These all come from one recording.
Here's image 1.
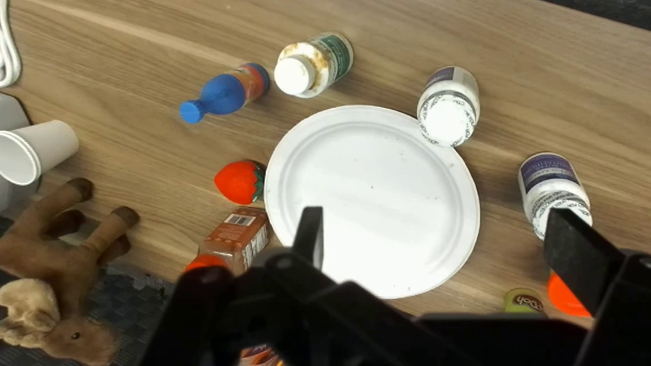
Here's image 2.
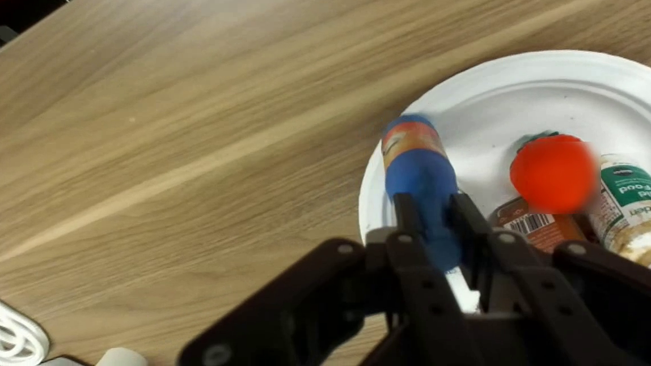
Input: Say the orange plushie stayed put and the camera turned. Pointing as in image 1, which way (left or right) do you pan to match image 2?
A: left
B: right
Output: A
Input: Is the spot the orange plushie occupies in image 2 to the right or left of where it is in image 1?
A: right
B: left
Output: A
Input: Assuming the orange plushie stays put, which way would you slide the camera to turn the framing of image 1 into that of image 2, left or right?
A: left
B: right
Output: A
